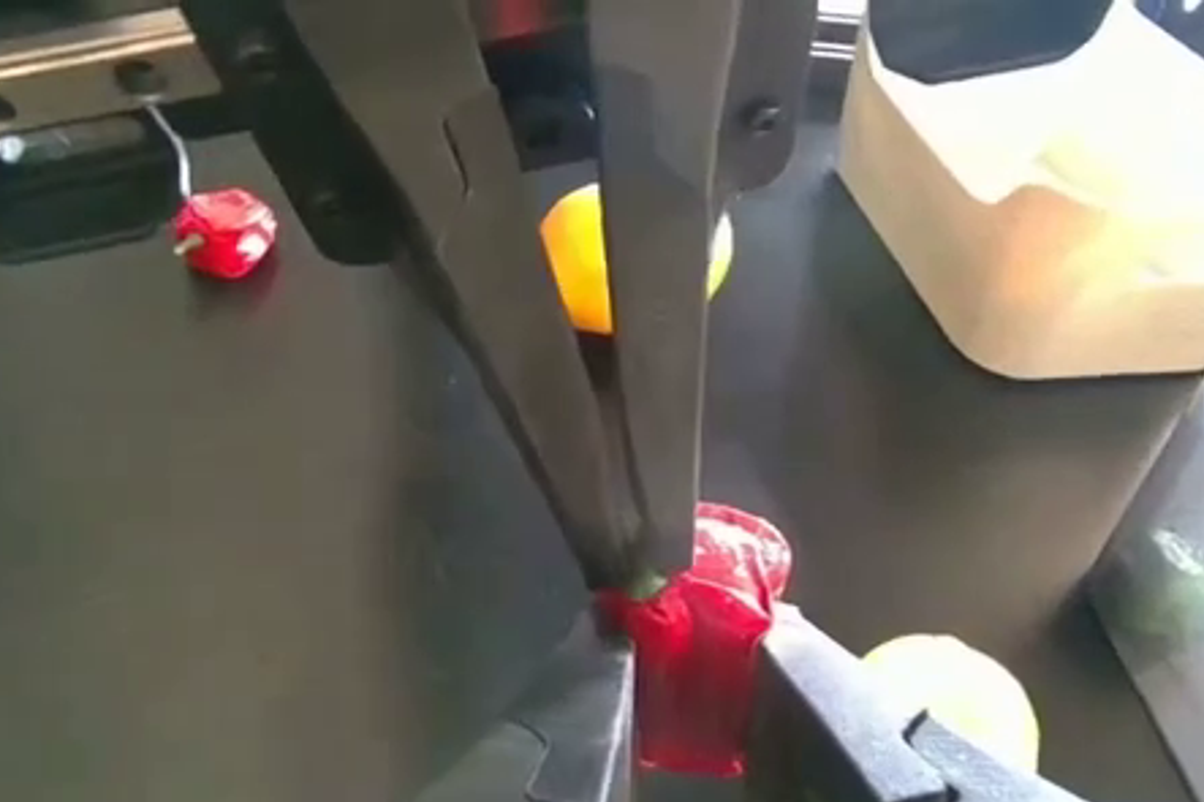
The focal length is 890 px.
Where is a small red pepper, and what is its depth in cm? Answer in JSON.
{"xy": [221, 227], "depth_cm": 31.5}
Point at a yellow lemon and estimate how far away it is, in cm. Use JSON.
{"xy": [947, 681], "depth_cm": 20.0}
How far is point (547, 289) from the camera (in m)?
0.094
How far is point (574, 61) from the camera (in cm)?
12.3
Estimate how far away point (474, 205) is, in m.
0.095
